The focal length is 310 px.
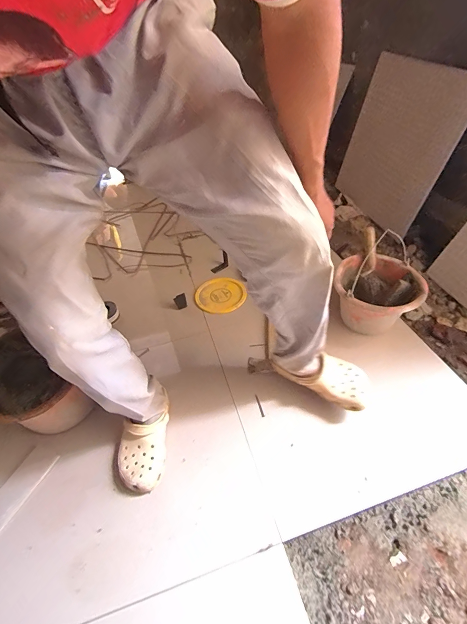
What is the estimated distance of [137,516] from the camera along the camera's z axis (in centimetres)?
65.0

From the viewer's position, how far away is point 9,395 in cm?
69.6

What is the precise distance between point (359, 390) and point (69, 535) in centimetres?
69.2

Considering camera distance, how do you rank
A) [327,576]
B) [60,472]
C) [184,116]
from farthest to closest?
[60,472]
[327,576]
[184,116]

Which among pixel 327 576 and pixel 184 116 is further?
pixel 327 576

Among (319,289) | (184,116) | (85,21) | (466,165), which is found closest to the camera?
(85,21)

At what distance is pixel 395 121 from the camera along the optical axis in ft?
4.169

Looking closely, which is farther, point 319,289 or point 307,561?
point 307,561

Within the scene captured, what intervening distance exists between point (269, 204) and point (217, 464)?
57.6 cm

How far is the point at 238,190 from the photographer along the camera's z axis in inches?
16.61

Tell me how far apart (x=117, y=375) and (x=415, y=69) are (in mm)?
1479

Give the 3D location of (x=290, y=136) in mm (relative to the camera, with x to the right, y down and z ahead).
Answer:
(77, -236, 417)

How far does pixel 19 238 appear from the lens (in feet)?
1.245

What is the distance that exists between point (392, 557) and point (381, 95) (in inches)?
61.64

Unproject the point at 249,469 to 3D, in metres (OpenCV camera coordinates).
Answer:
(0.035, 0.354, 0.694)

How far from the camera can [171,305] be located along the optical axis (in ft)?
3.584

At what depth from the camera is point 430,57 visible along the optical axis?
1097 millimetres

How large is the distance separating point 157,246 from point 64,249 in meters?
0.953

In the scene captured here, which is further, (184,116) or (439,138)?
(439,138)

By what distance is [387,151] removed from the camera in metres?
1.324

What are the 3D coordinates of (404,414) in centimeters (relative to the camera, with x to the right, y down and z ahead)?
(43.3, 26.0, 78.2)

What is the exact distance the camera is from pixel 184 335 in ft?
3.326

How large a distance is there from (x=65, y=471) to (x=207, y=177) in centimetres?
73.4
